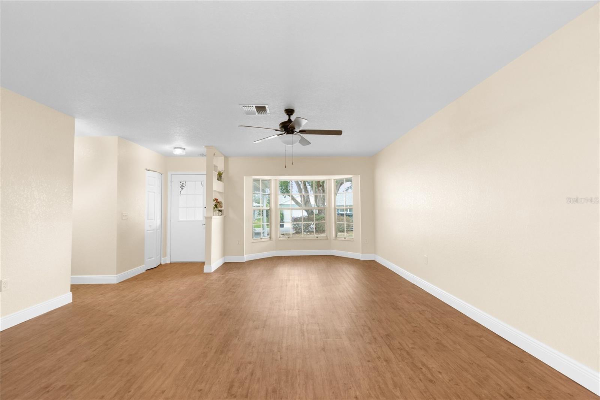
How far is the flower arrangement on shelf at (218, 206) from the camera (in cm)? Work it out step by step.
Opposite edges: (217, 198), (217, 215)
Real span ≈ 38.5 cm
Apparent span = 215 − 198 = 17 px
Focal length ≈ 290 px
Depth = focal length × real span ÷ apparent span = 290 × 38.5 ÷ 17 = 656.8 cm
